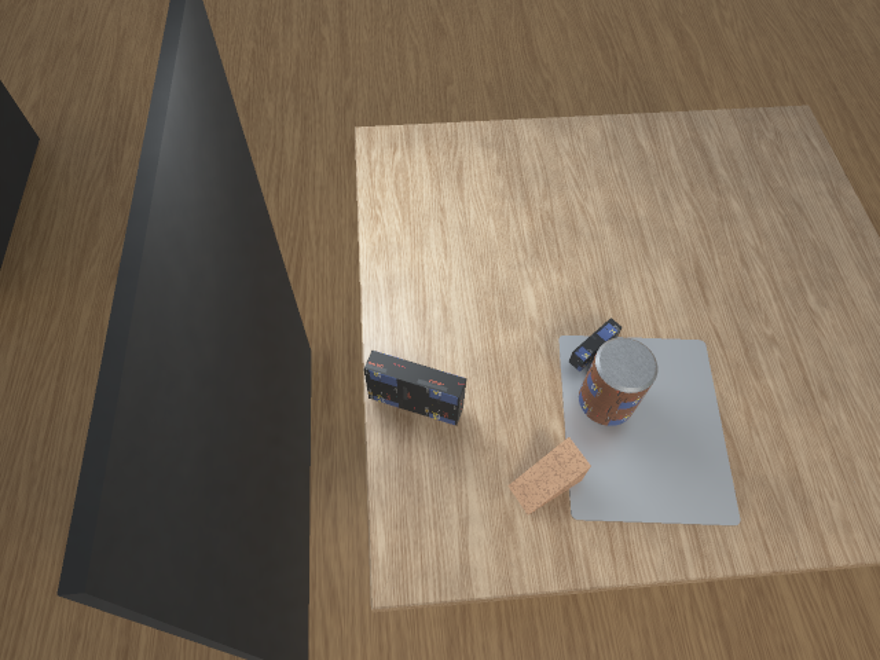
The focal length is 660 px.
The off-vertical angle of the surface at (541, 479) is 56°.
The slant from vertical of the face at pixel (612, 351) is 89°.
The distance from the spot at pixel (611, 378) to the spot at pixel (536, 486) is 15.8 cm.
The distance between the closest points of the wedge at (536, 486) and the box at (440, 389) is 10.1 cm.
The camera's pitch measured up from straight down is 30°.
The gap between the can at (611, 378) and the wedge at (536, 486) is 6.1 cm.
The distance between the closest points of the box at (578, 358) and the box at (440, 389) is 16.0 cm.
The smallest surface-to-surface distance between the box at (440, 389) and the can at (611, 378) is 15.2 cm.
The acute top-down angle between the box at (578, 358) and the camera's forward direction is 46°.
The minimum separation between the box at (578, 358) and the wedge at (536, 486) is 12.0 cm.
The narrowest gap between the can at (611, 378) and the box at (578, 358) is 1.6 cm.
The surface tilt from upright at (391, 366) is 90°.
